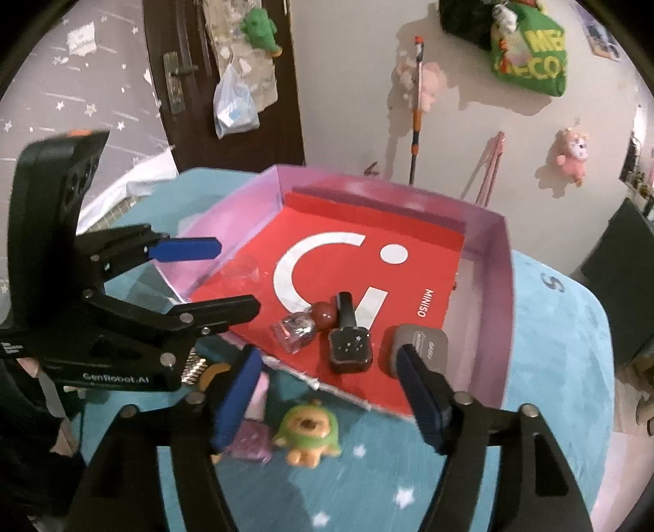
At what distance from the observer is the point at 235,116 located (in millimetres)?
755

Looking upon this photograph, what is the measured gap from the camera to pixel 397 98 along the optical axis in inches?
35.44

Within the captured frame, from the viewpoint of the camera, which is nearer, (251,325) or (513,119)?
(251,325)

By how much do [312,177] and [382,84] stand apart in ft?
3.290

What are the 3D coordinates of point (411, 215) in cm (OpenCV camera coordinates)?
(10.2, -8.3, 28.7)

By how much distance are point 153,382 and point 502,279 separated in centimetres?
25.8

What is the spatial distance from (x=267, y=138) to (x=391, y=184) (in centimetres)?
109.2

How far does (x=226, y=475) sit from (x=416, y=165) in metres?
1.333

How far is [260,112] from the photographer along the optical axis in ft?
3.164

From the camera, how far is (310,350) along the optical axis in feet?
0.702

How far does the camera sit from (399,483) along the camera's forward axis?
135mm

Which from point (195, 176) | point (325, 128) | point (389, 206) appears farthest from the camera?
point (325, 128)

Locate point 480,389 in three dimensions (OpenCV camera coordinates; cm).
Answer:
(11.5, 7.9, 15.0)

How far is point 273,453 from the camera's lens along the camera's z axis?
0.158 meters

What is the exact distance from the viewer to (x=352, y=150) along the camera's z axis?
4.048 ft

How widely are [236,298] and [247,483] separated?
14.7 cm

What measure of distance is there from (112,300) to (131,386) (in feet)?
0.150

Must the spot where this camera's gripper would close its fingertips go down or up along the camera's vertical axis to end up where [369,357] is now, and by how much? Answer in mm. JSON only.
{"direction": "down", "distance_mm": 21}

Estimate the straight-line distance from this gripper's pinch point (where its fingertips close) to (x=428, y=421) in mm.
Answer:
68

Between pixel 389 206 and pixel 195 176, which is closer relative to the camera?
pixel 389 206

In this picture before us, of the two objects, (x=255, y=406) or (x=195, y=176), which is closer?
(x=255, y=406)

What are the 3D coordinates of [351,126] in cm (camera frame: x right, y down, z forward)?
(12.5, -82.7, 112.7)

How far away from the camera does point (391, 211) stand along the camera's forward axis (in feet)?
0.971

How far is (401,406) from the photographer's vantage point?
172 mm

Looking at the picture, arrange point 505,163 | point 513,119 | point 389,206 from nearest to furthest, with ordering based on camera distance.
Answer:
point 389,206 < point 513,119 < point 505,163

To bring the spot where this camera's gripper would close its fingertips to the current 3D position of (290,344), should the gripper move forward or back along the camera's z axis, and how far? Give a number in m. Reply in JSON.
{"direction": "forward", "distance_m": 0.073}

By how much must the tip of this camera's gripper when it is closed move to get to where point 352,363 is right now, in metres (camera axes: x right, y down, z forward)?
(0.018, 0.024, 0.056)
